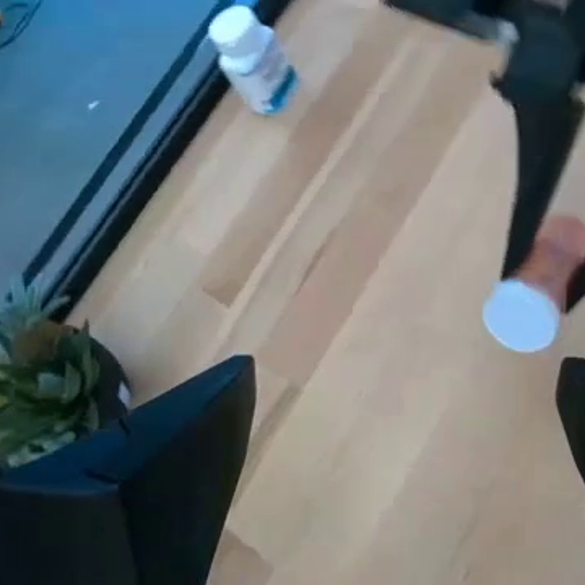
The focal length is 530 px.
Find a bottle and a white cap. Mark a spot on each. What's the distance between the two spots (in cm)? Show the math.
Bottle: pixel (257, 67), depth ≈ 44.3 cm
White cap: pixel (520, 309), depth ≈ 18.8 cm
Offset across the image ≈ 24.5 cm
Depth offset = 44.3 - 18.8 = 25.5 cm
Total distance = √(offset across the image² + depth offset²) = √(24.5² + 25.5²) = 35.4 cm
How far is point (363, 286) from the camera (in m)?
0.40
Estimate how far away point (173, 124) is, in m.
0.50
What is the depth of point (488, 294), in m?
0.36
